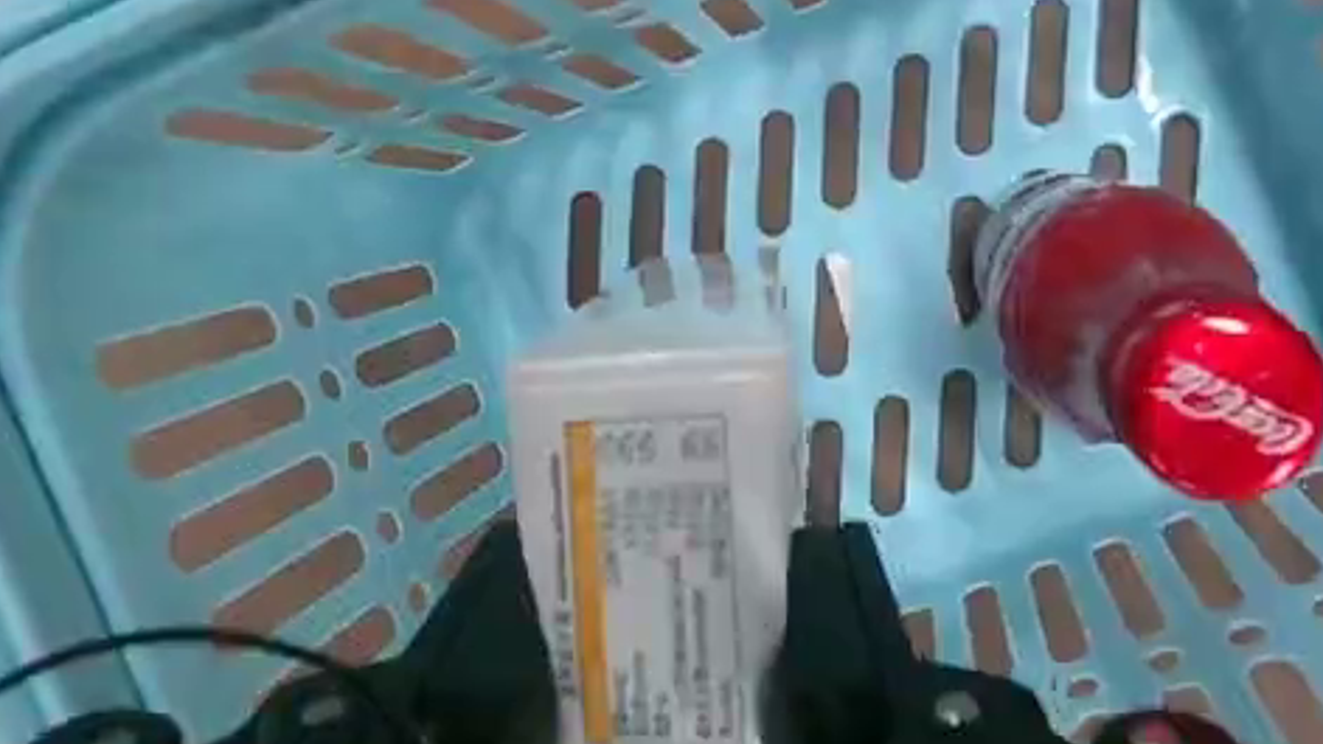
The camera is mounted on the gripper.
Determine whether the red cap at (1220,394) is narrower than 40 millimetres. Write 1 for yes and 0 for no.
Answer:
1
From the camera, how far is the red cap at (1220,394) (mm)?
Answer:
141
